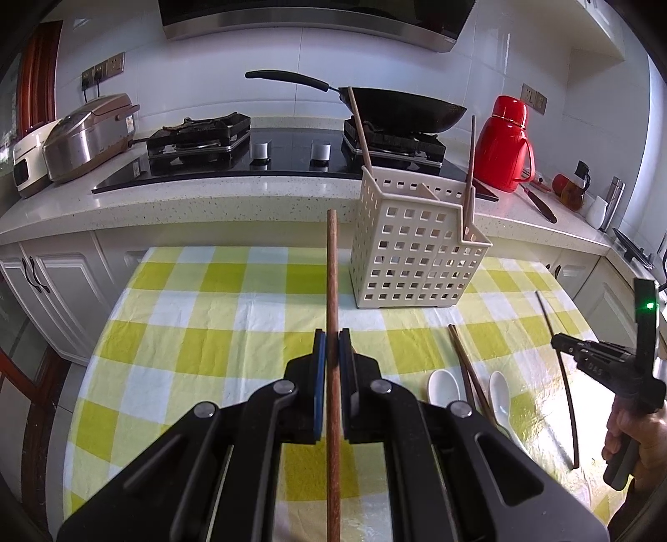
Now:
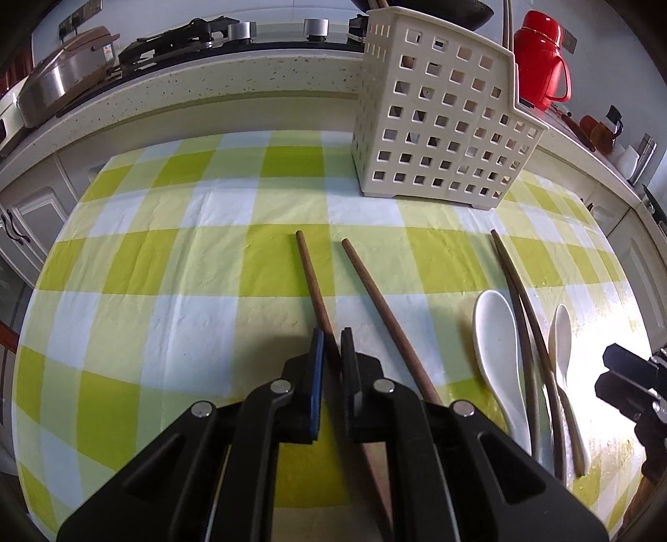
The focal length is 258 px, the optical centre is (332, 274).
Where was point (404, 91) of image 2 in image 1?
[385, 246]
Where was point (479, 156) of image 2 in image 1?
[438, 276]
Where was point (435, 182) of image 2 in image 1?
[407, 296]
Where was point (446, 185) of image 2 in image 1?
[415, 297]
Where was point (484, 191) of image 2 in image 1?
[444, 296]
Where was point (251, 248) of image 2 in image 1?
[288, 348]
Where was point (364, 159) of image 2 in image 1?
[359, 284]
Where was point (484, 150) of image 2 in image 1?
[441, 271]
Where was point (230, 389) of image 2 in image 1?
hidden
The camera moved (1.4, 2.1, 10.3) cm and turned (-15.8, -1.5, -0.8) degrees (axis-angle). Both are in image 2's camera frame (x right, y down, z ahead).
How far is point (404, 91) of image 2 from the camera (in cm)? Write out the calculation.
Same point in image 1: (385, 246)
Lens distortion: too large to triangulate
Depth by eye ≈ 12.4 cm
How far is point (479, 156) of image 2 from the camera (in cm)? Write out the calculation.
Same point in image 1: (438, 276)
Lens distortion: too large to triangulate
Depth by eye ≈ 16.3 cm
